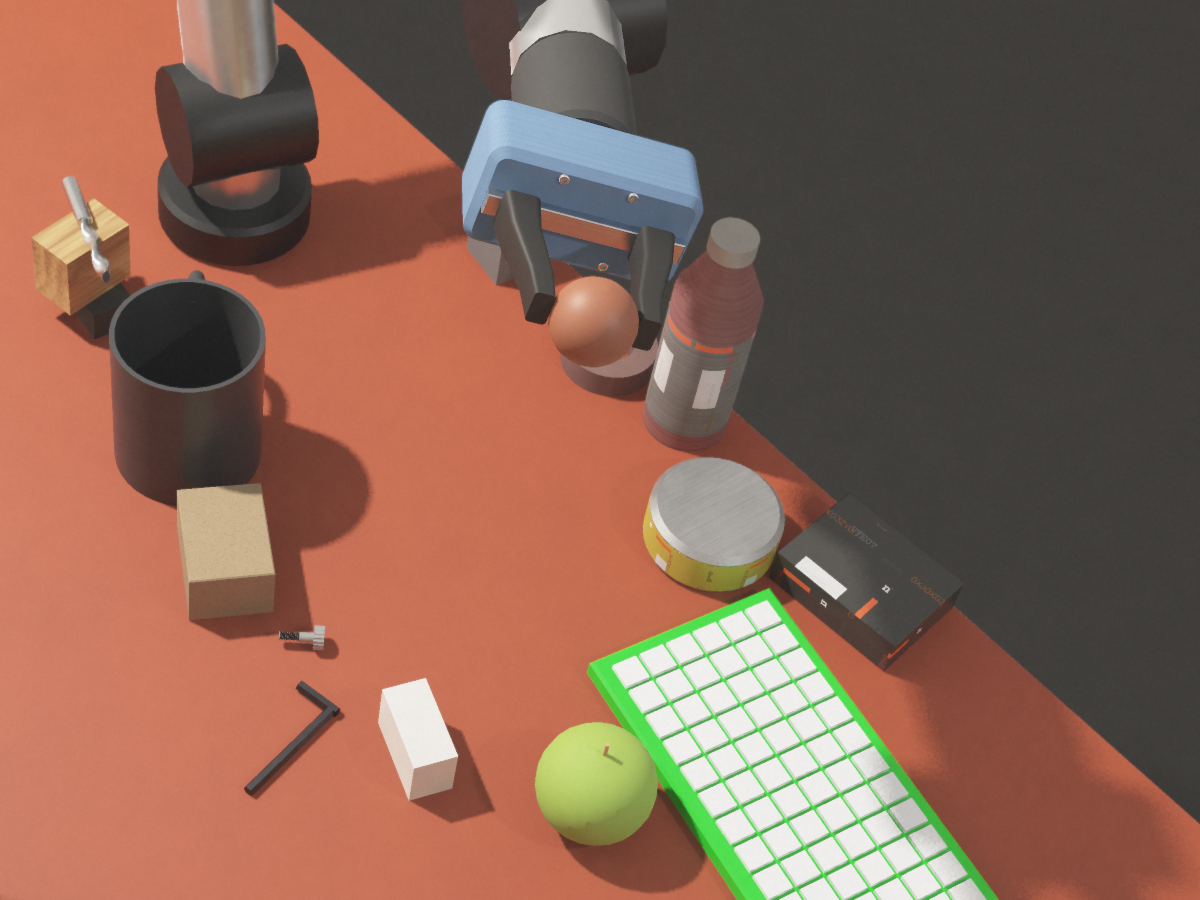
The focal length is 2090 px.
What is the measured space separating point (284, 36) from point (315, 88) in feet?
0.200

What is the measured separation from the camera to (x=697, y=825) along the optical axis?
1.173 m

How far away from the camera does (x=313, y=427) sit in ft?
4.362

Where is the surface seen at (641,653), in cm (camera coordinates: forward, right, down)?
(123.6, 2.4, 12.0)

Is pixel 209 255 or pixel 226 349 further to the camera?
pixel 209 255

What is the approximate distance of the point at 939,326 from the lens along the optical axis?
2765mm

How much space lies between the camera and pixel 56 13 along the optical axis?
154.2cm

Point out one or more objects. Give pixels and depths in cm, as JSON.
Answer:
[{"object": "box", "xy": [225, 551], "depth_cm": 121.1}, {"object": "hex key", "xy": [299, 740], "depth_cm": 117.7}]

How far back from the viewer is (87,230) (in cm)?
130.5

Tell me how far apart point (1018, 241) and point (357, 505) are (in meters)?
1.787

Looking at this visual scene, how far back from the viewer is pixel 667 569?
1.289 meters

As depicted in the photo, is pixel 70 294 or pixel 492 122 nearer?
pixel 492 122

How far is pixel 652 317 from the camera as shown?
924 millimetres

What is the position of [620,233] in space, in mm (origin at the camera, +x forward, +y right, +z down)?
(975, 10, -101)

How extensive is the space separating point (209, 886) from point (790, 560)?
0.400 m

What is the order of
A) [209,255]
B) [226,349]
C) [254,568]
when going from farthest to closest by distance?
1. [209,255]
2. [226,349]
3. [254,568]

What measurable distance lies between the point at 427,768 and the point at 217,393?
0.814ft

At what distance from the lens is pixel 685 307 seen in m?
1.276
